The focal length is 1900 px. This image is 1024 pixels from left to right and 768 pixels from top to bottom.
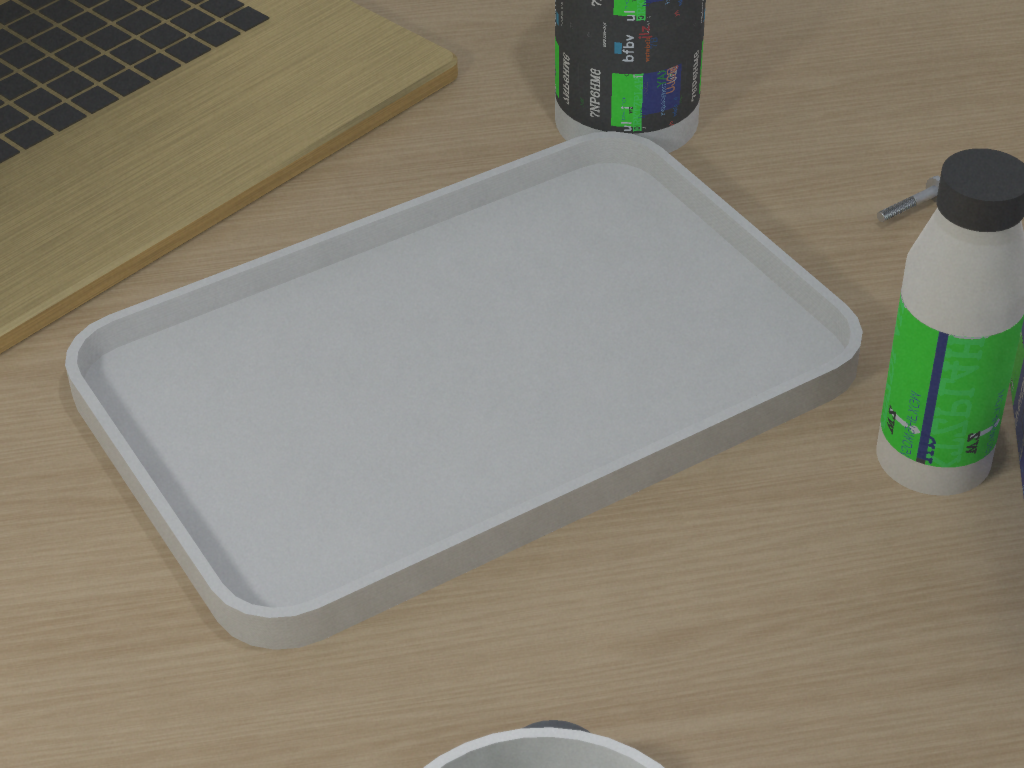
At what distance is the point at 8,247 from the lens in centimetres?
81.6

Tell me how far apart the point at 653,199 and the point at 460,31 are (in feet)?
0.561

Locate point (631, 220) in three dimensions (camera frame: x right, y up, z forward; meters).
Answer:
(0.053, 0.072, 0.837)

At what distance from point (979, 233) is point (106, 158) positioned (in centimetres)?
41.0

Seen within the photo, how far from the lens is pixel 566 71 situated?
33.91 inches

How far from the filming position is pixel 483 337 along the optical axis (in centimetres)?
78.1

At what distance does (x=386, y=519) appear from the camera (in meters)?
0.706

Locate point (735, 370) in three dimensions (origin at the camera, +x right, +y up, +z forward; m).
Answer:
(0.090, 0.005, 0.764)

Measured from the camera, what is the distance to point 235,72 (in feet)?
2.994

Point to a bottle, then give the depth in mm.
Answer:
(957, 329), 660 mm

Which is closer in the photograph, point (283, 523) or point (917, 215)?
point (283, 523)

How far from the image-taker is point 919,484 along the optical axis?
714 millimetres

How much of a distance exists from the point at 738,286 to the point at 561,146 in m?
0.112

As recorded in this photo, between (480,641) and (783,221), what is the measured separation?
27.1 cm

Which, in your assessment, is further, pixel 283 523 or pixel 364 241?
pixel 364 241

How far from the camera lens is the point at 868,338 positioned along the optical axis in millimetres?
781

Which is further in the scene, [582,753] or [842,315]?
[842,315]

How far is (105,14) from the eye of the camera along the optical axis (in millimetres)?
951
